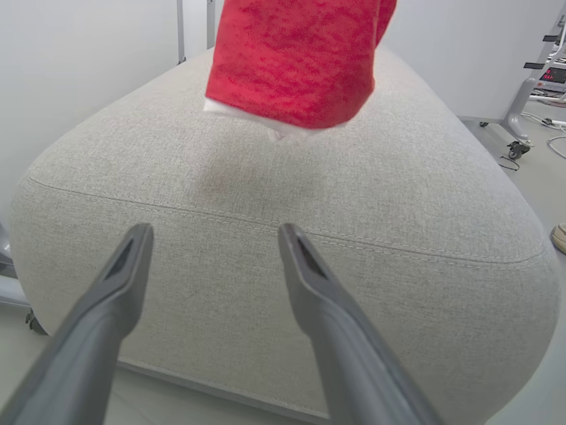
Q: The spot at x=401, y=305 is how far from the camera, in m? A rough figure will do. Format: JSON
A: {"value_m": 0.27}
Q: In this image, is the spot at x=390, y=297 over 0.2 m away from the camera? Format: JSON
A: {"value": true}
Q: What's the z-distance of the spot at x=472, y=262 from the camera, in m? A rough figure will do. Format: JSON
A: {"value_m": 0.27}
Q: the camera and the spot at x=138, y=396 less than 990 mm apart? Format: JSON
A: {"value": true}
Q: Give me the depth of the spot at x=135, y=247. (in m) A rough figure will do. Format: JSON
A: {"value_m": 0.09}
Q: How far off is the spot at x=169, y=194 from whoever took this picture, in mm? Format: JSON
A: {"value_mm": 284}
